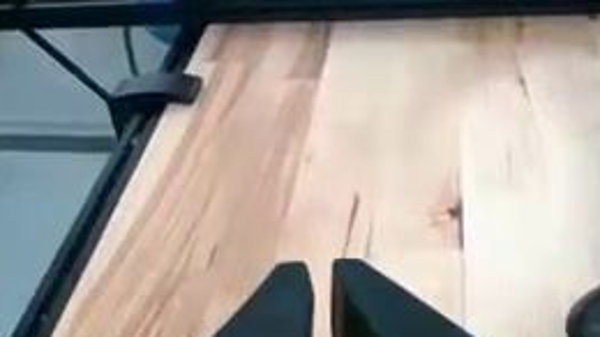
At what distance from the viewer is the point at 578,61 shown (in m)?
0.48

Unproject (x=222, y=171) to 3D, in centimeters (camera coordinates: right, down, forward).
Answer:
(-4.4, 0.2, 42.2)

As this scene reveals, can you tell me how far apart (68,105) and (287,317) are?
2057mm

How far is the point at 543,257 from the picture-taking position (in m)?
0.35

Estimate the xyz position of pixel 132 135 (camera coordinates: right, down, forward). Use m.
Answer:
(-0.105, -0.021, 0.460)

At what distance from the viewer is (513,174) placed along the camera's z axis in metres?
0.40

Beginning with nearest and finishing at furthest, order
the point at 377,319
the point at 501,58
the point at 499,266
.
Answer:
the point at 377,319
the point at 499,266
the point at 501,58

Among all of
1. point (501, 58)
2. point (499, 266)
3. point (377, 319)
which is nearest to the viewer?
point (377, 319)

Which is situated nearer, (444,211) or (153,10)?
(444,211)

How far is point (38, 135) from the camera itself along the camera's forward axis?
1.92m

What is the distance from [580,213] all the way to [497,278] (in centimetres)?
6.2

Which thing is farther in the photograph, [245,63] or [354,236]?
[245,63]

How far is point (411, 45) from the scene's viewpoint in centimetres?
51.2

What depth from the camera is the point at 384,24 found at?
54.0 centimetres

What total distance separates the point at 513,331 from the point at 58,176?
5.209ft

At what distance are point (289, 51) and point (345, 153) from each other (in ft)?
0.41

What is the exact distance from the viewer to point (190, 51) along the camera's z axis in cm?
53.8

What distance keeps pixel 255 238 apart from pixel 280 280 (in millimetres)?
281

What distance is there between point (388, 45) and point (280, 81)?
82 mm

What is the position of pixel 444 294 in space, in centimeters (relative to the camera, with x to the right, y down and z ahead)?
(6.4, 5.6, 33.7)

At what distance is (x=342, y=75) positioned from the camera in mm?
492

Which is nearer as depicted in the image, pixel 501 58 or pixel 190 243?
pixel 190 243

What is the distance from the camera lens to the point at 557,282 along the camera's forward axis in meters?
0.34
